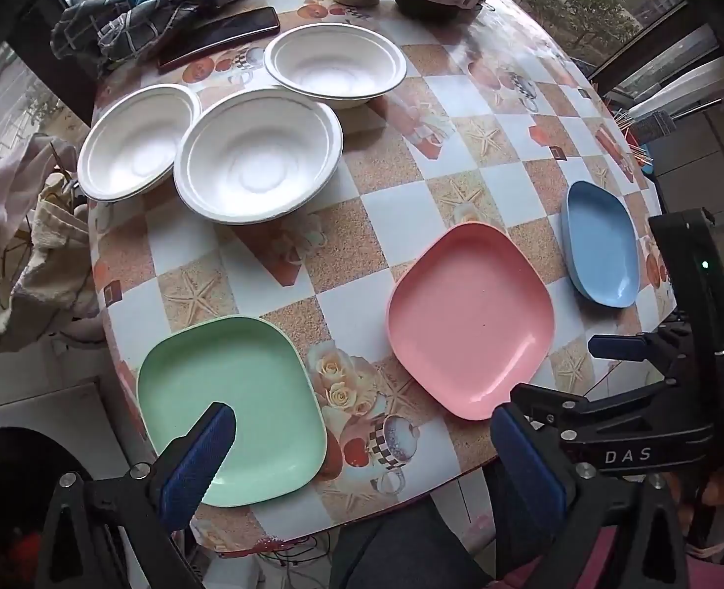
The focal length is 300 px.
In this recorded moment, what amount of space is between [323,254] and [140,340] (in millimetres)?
174

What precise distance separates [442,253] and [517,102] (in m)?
0.252

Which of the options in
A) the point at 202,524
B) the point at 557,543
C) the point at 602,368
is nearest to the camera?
the point at 557,543

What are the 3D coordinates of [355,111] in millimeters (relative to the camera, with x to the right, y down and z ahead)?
(-6, -179, 257)

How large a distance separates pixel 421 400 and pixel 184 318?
20.3 centimetres

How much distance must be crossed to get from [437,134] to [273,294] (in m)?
0.215

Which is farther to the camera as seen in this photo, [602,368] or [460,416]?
[602,368]

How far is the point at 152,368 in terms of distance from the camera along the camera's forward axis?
18.8 centimetres

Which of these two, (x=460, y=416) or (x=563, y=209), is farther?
(x=563, y=209)

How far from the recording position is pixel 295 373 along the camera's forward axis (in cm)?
21.4

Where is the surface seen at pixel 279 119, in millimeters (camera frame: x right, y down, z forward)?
(-72, -155, 229)

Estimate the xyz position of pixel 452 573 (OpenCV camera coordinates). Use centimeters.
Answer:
(9.8, 29.4, 21.0)

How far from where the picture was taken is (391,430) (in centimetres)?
22.6

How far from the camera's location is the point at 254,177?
0.775 ft

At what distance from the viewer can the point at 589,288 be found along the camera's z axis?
26.7cm

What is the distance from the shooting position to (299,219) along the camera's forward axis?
0.237 metres

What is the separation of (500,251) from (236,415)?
25.8 centimetres

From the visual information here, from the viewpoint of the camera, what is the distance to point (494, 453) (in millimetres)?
232

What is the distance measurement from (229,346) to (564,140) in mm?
443

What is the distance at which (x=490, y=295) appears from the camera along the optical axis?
0.819 ft

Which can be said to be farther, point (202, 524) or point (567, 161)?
point (567, 161)

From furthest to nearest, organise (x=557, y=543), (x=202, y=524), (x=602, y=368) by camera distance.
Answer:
(x=602, y=368), (x=202, y=524), (x=557, y=543)

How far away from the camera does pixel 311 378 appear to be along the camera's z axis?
22.4 centimetres
